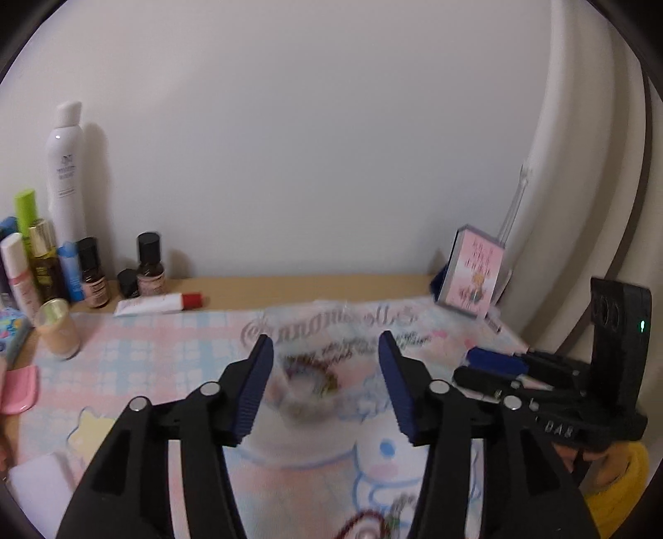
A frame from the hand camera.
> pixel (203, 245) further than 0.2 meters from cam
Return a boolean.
true
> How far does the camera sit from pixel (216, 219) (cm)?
31.5 centimeters or so.
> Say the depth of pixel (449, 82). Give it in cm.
It's about 32.6 centimeters away.
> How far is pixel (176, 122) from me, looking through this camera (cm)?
It's about 21.7 centimeters away.
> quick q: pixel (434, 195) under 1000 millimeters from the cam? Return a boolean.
true
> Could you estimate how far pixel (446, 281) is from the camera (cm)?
Somewhere near 44.3 centimeters.
